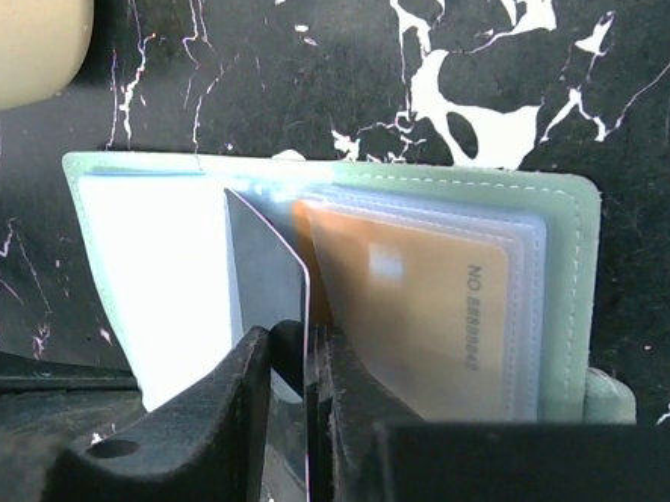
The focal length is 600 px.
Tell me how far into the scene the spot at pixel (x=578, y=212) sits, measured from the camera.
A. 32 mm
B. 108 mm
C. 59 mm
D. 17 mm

B

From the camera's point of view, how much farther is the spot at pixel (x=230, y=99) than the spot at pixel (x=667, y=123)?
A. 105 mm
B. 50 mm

B

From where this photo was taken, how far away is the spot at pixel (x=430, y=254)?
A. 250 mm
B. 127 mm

B

